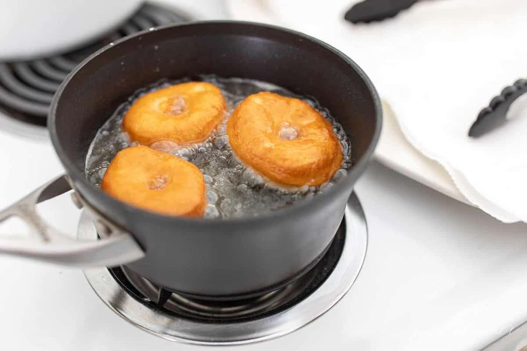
Query: What is the real-world size of the golden brown donut at (284,140) at its longest?
(1) 3.0 inches
(2) 7.4 inches
(3) 4.7 inches
(4) 1.9 inches
Result: 1
Query: Of the two, the metal burner ring at (238,327) and the pot rim at (242,220), which is closest to the camera?
(1) the metal burner ring
(2) the pot rim
Result: 2
Query: how long is the thing, the pot rim at (242,220)
(1) 4.0 inches
(2) 6.8 inches
Result: 2
